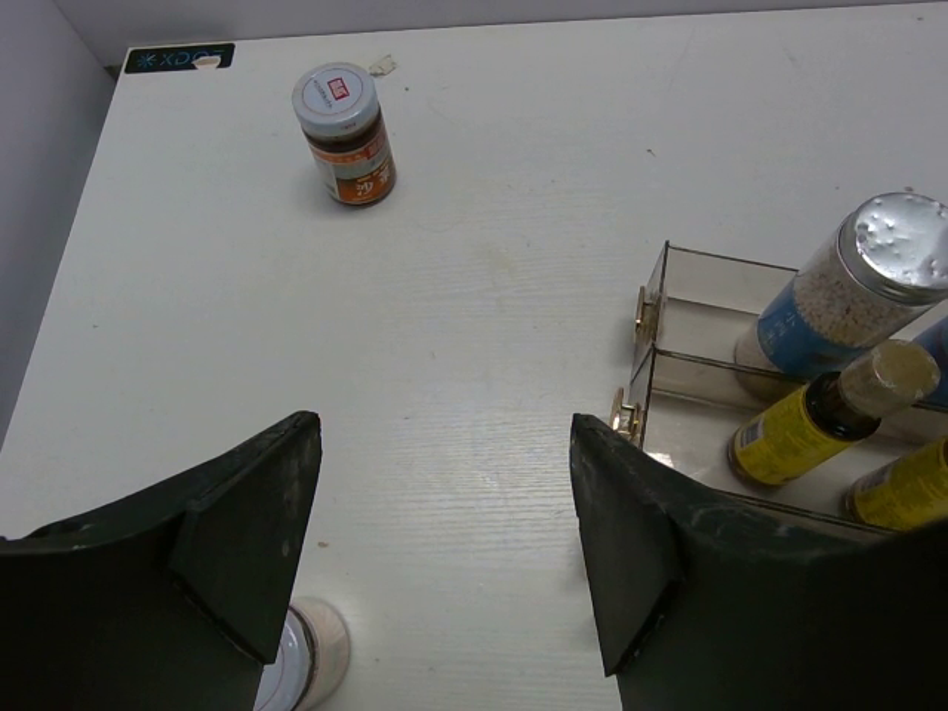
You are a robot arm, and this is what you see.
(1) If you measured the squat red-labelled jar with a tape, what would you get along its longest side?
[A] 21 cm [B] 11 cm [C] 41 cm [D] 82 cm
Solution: B
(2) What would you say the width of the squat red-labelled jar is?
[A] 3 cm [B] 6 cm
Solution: B
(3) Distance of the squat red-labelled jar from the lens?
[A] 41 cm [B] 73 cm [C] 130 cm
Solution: A
